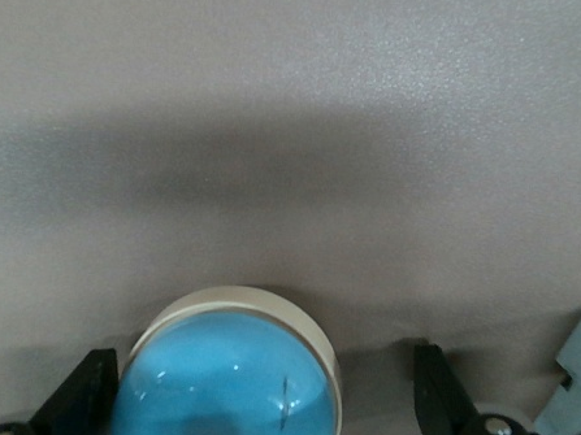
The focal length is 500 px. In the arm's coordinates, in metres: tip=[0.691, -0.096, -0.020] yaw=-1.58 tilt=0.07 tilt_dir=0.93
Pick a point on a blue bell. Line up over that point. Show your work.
Blue bell: at (226, 378)
Going straight down, the gripper lands at: (266, 356)
Error right in the image ≈ -0.003 m
Error up in the image ≈ 0.016 m (as if seen from straight overhead; perspective puts the point's pixel below the landing spot)
Image right, in the arm's axes = (cos(yaw), sin(yaw)) = (cos(-1.58), sin(-1.58)) = (-0.009, -1.000)
Image up, in the arm's axes = (-sin(yaw), cos(yaw)) = (1.000, -0.009)
Move = error right · image right + error up · image up = -0.003 · (-0.009, -1.000) + 0.016 · (1.000, -0.009) = (0.016, 0.003) m
New position = tip + move = (0.691, -0.096) + (0.016, 0.003) = (0.707, -0.093) m
Distance to move = √(0.016² + 0.003²) = 0.016 m
Lined up already (within 0.02 m)? 0.016 < 0.02, so yes
